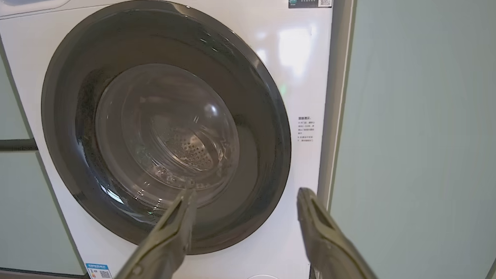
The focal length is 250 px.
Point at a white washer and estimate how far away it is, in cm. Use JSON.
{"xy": [178, 79], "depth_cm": 46.1}
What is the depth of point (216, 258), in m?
0.609
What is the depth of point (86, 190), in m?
0.544
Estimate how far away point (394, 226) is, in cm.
55.7
